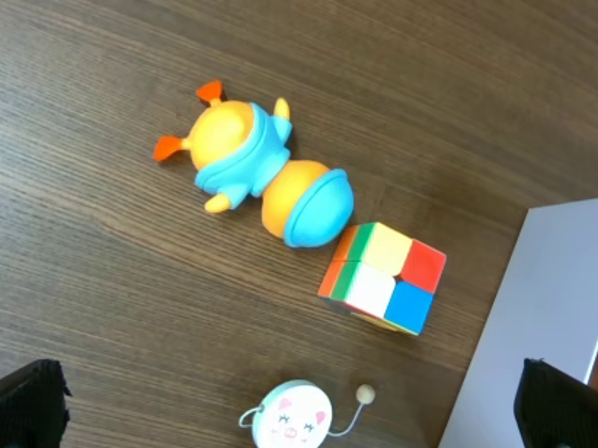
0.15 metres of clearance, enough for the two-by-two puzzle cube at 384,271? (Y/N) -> Y.
